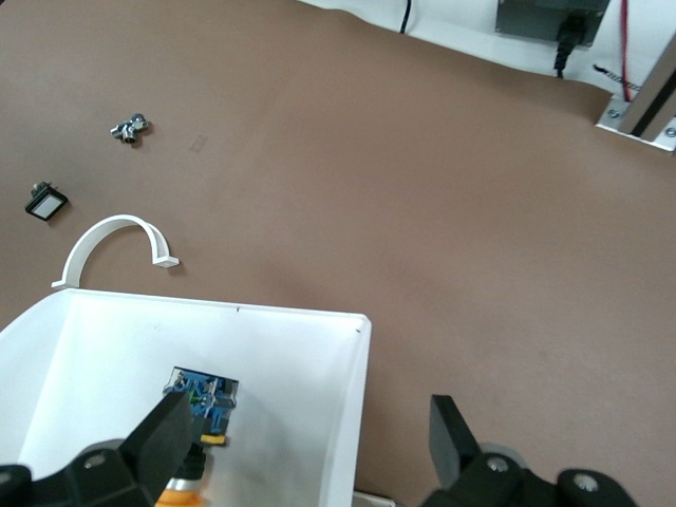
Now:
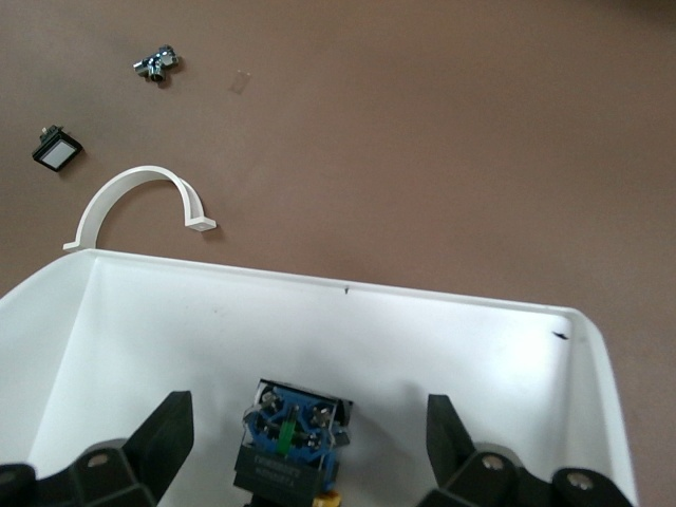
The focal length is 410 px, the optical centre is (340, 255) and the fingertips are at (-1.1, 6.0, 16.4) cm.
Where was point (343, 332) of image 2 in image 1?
[235, 337]
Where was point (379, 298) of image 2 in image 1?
[257, 314]
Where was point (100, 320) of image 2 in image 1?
[78, 343]
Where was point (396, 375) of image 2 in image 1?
[265, 363]
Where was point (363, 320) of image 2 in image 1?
[247, 328]
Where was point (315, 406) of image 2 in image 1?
[206, 380]
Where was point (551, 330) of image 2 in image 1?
[355, 328]
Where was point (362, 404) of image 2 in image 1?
[244, 382]
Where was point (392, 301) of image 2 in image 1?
[264, 315]
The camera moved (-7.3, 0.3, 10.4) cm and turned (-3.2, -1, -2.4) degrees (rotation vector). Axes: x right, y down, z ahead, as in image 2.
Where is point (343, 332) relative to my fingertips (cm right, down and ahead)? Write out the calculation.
In image 1: (235, 337)
Lens distortion: small
With the camera's turn undone = (235, 337) rotated by (3.2, 1, 2.4) degrees = (241, 309)
Disparity in x = 241 − 343 = -102 px
Pixels from centre = 241 − 340 = -99 px
Depth = (focal length × move right − pixels from centre × move ahead) ÷ disparity = (410 × (-7.3) − (-99) × 10.4) ÷ (-102) = (-2993 − (-1029.6)) ÷ (-102) = -1963.4 ÷ (-102) = 19.2 cm
Right of the camera = (x − centre x) × depth ÷ focal length = (343 − 340) × 19.2 ÷ 410 = 0.1 cm
Down from the camera = (y − centre y) × depth ÷ focal length = (332 − 255) × 19.2 ÷ 410 = 3.6 cm
From the fingertips = (right, down, depth) − fingertips = (0.1, 3.6, 19.2) − (-1.1, 6.0, 16.4) = (1.2, -2.4, 2.8) cm
Would the fingertips close on that exact spot? no
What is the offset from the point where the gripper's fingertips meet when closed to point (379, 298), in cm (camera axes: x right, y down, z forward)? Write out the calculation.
In image 1: (257, 314)
Lens distortion: small
With the camera's turn undone = (257, 314) rotated by (3.2, 1, 2.4) degrees = (263, 287)
Disparity in x = 263 − 379 = -116 px
Pixels from centre = 263 − 340 = -77 px
Depth = (focal length × move right − pixels from centre × move ahead) ÷ disparity = (410 × (-7.3) − (-77) × 10.4) ÷ (-116) = (-2993 − (-800.8)) ÷ (-116) = -2192.2 ÷ (-116) = 18.9 cm
Right of the camera = (x − centre x) × depth ÷ focal length = (379 − 340) × 18.9 ÷ 410 = 1.8 cm
Down from the camera = (y − centre y) × depth ÷ focal length = (298 − 255) × 18.9 ÷ 410 = 2.0 cm
From the fingertips = (right, down, depth) − fingertips = (1.8, 2.0, 18.9) − (-1.1, 6.0, 16.4) = (2.9, -4.0, 2.5) cm
Would the fingertips close on that exact spot? no
